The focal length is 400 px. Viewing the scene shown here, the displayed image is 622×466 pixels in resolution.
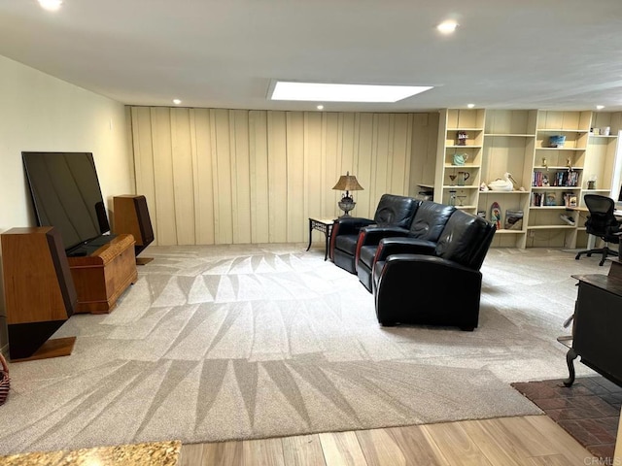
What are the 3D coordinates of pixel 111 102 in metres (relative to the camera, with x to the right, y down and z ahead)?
(-2.76, -1.80, 5.54)

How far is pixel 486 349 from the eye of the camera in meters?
3.19

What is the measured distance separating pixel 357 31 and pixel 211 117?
4514mm

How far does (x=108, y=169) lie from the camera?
534 centimetres

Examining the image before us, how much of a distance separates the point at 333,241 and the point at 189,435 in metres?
3.73

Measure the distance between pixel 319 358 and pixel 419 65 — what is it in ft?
8.23

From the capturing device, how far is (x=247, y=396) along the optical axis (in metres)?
2.49

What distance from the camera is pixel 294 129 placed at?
6781mm

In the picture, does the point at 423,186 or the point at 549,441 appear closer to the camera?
the point at 549,441

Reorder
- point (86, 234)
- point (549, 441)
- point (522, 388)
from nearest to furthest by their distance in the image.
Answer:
point (549, 441) < point (522, 388) < point (86, 234)

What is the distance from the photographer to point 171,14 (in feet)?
7.08

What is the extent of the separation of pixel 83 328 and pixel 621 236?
4286mm

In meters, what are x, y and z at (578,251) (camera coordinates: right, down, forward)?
(4.30, 0.30, 6.44)

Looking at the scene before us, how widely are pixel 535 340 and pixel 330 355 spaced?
1751 millimetres

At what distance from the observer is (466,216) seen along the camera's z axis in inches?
144

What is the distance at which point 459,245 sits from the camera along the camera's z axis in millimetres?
3502

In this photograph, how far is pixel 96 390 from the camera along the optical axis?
8.34ft

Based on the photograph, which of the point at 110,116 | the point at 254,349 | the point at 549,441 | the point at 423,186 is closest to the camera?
the point at 549,441

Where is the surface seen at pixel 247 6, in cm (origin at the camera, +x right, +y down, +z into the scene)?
(-32, -115, 204)

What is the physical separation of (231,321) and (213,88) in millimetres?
2647

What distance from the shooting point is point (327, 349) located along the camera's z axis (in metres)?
3.11

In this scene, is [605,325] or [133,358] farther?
[133,358]
